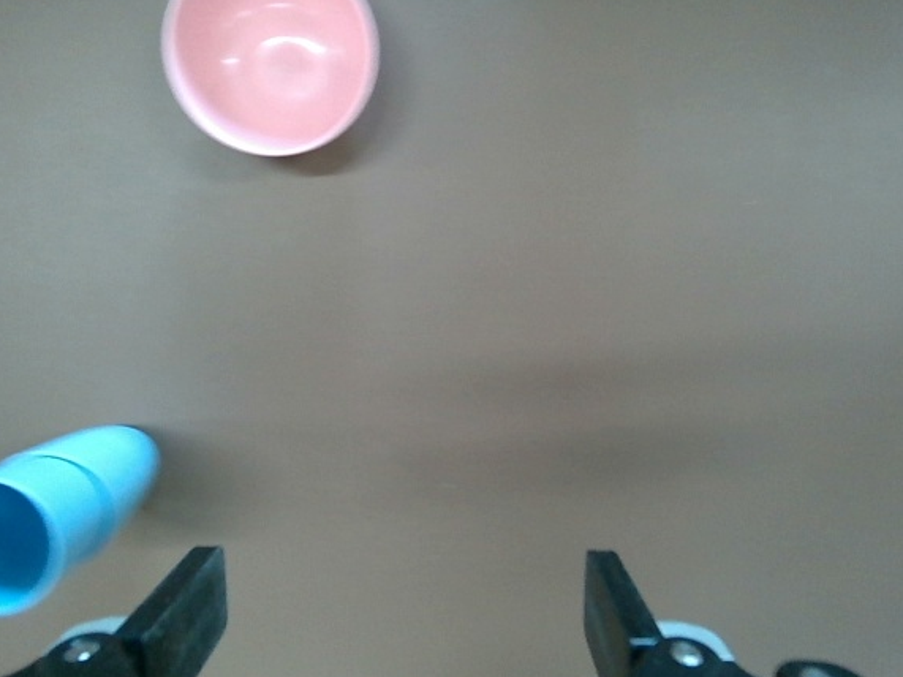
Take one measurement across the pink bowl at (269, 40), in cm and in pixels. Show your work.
Physical size ≈ 14.1 cm
Opposite edges: (163, 58), (377, 58)
Size in the image = 377 - 163 = 214 px
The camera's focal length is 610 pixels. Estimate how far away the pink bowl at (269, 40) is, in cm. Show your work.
Depth = focal length * physical size / size in the image = 610 * 14.1 / 214 = 40.2 cm
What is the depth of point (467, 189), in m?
0.474
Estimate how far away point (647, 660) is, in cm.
10.4
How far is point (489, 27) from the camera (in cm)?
46.0
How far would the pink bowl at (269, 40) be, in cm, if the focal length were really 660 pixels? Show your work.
Depth = focal length * physical size / size in the image = 660 * 14.1 / 214 = 43.5 cm
